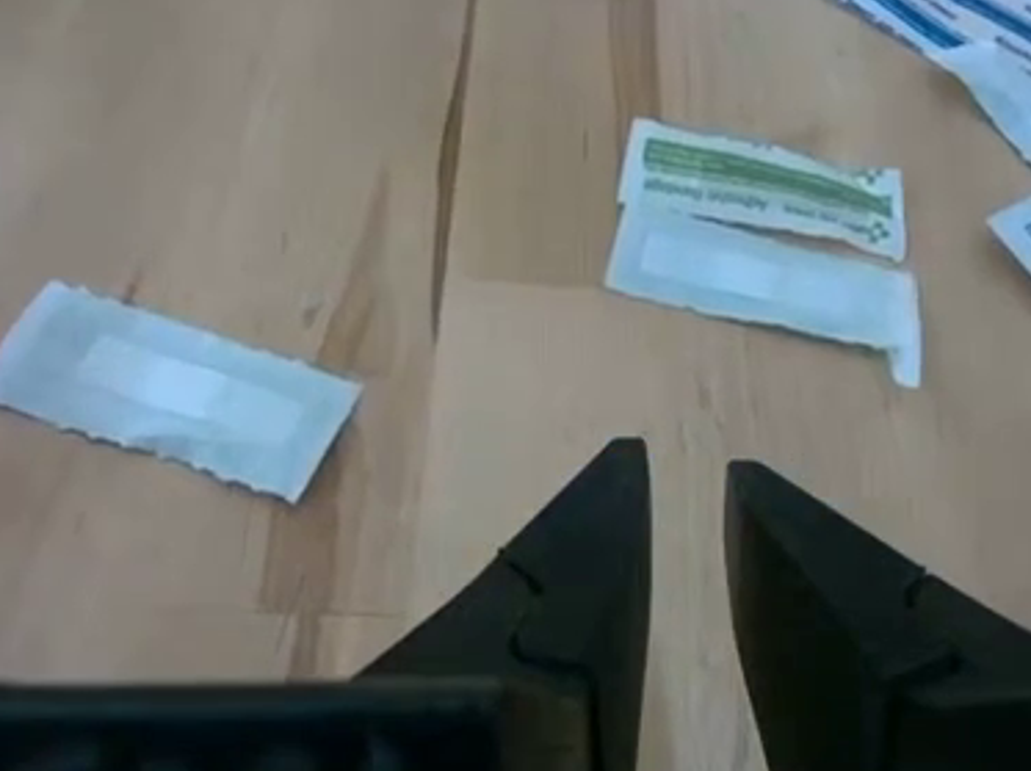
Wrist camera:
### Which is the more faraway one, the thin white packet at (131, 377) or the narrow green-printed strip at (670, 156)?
I'd go with the narrow green-printed strip.

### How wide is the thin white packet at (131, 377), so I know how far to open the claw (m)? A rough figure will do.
It measures about 0.02 meters.

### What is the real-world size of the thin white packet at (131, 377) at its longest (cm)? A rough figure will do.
I make the thin white packet at (131, 377) about 6 centimeters.

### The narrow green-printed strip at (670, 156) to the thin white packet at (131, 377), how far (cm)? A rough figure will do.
That's roughly 11 centimeters.

